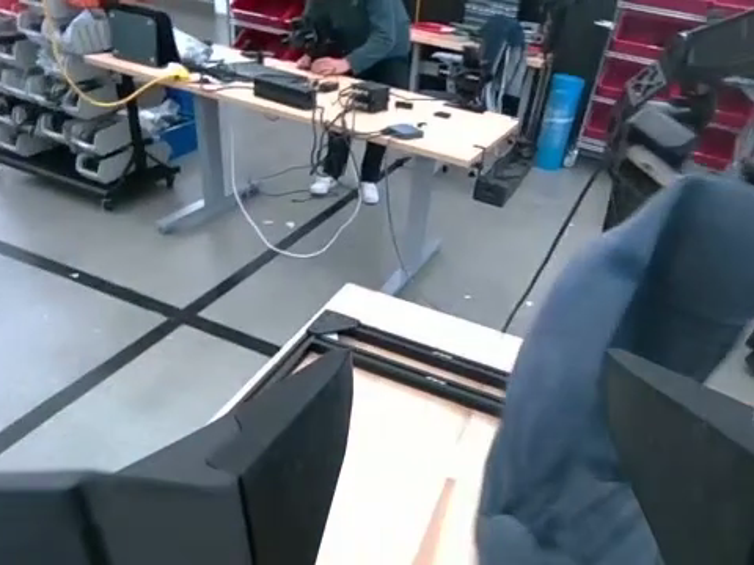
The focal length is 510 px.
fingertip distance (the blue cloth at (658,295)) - 0.08 m
